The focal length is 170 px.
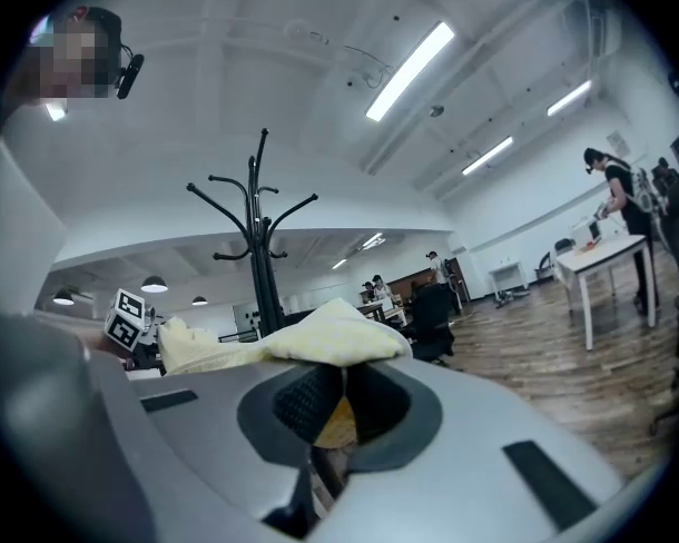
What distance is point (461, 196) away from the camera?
3744 mm

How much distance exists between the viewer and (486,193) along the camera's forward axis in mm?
3149

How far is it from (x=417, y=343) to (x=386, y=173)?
3.31m

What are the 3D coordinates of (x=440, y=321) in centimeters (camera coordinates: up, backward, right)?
(-58.2, -172.7, 115.9)

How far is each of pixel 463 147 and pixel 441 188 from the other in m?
1.34

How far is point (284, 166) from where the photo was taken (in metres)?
2.20

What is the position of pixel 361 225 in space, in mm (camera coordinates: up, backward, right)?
(709, -2500, 332)

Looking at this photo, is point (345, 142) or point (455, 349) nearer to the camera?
point (455, 349)

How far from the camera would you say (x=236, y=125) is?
1670 millimetres

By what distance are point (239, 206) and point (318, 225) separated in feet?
3.28

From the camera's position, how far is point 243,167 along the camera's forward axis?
1.88 meters

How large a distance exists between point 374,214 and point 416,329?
1939 mm

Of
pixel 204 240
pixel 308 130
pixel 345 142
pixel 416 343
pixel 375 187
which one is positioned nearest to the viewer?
pixel 204 240

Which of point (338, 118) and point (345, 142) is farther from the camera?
point (345, 142)

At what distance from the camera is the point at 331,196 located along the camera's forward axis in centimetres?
243.1

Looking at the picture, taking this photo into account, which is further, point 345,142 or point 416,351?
point 345,142

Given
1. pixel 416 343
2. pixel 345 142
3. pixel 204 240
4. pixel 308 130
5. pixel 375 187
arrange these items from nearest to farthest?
pixel 204 240, pixel 416 343, pixel 308 130, pixel 345 142, pixel 375 187

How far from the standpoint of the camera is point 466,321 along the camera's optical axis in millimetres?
2913

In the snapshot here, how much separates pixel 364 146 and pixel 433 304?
2.82 m

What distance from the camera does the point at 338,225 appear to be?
2297 millimetres

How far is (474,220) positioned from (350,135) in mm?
3764

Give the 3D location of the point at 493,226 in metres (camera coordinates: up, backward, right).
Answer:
(1.104, -3.202, 3.856)

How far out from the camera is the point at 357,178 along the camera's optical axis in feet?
9.38
